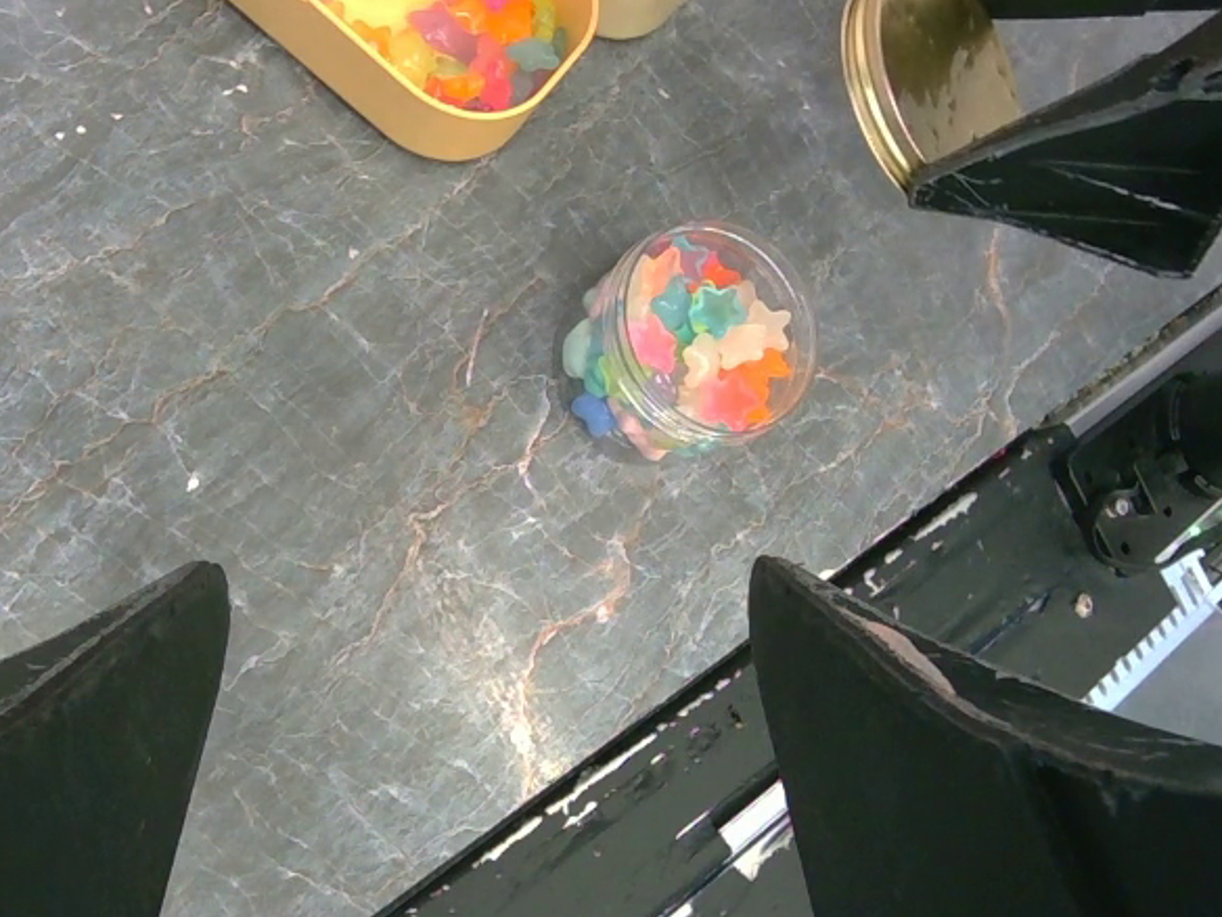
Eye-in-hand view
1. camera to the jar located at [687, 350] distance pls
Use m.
The depth is 0.326 meters.
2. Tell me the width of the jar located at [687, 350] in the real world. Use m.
I'd put it at 0.095 meters.
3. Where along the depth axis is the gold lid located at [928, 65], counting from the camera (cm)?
Approximately 28.7 centimeters.
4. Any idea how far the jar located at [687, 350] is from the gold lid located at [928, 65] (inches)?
Just about 4.6 inches.
